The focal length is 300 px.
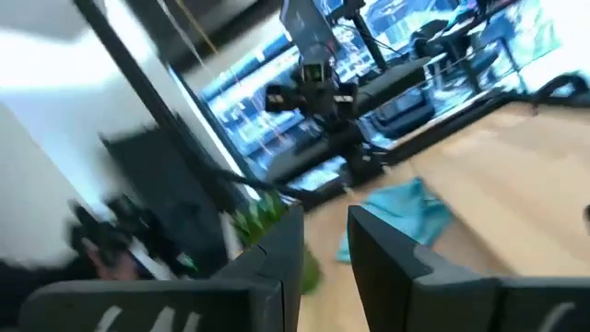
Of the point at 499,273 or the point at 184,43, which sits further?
the point at 184,43

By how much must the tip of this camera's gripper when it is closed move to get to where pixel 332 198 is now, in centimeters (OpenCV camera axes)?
(7.5, 6.3, 68.3)

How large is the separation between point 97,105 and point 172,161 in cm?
106.6

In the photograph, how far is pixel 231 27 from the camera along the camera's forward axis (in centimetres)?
368.0

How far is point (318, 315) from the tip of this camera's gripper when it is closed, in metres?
0.360

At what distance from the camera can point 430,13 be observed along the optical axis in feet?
11.492

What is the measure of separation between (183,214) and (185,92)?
10.325 feet

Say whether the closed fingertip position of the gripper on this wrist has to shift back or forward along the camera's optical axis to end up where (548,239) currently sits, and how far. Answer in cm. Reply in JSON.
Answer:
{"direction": "forward", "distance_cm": 15.1}

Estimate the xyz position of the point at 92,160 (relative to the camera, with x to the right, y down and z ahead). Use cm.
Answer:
(-210.2, -7.8, 300.0)

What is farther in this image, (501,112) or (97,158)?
(97,158)

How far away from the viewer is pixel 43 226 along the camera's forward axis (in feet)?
9.024

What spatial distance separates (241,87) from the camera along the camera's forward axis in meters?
3.955

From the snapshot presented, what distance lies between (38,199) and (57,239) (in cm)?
40.5

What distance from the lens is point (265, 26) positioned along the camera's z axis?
3.699 m

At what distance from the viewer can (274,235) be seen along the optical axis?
0.079m

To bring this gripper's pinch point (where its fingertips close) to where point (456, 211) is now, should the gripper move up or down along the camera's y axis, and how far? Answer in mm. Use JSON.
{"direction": "down", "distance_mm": 36}

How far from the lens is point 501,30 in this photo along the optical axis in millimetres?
3118

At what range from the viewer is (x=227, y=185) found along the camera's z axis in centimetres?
83.5

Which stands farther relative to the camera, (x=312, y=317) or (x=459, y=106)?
(x=459, y=106)

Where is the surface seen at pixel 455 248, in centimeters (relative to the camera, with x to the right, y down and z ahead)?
(20.0, 10.4, 38.1)

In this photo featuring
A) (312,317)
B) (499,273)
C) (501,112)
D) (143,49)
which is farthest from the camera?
(143,49)

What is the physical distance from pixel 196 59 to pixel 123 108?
1.070 meters

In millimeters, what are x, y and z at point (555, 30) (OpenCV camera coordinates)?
(2716, -1456, 3148)

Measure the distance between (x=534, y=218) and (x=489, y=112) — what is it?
500 mm

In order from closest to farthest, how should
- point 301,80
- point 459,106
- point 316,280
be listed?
point 316,280, point 301,80, point 459,106

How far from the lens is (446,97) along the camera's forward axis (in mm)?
3253

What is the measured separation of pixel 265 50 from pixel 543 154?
3.788 m
